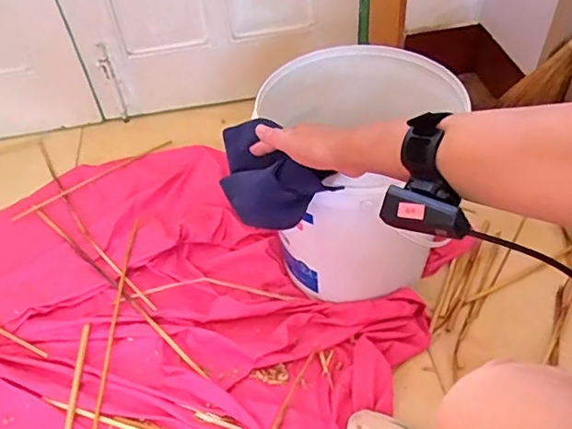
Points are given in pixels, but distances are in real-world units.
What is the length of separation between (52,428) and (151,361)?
0.160m

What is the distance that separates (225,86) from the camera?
1.174 meters

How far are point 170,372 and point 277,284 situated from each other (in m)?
0.220

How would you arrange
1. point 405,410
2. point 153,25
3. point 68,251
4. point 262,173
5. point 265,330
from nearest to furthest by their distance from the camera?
point 262,173
point 405,410
point 265,330
point 68,251
point 153,25

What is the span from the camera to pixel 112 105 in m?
1.175

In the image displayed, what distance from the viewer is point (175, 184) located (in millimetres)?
1037

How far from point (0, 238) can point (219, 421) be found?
573 mm

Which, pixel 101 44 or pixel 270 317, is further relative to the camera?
pixel 101 44

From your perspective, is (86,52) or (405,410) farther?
(86,52)

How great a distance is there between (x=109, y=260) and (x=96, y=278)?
0.041 metres

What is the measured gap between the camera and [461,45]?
1.114 metres

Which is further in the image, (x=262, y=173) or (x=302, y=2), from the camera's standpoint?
(x=302, y=2)

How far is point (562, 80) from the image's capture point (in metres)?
0.934

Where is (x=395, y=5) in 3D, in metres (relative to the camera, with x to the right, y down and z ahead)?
(0.238, -0.453, 1.126)

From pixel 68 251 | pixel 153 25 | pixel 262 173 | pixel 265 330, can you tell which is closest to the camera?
pixel 262 173

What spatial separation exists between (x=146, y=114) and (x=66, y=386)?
2.105ft

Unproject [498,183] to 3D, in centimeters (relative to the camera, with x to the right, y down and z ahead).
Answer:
(15.4, -2.2, 37.6)

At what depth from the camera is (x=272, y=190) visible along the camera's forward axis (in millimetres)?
583

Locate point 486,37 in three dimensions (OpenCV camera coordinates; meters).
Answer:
(0.421, -0.372, 1.088)

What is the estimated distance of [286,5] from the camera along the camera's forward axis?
108.8 cm

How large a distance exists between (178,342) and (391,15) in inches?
32.38

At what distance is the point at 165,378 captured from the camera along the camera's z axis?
30.39 inches

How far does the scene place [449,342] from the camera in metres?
0.782
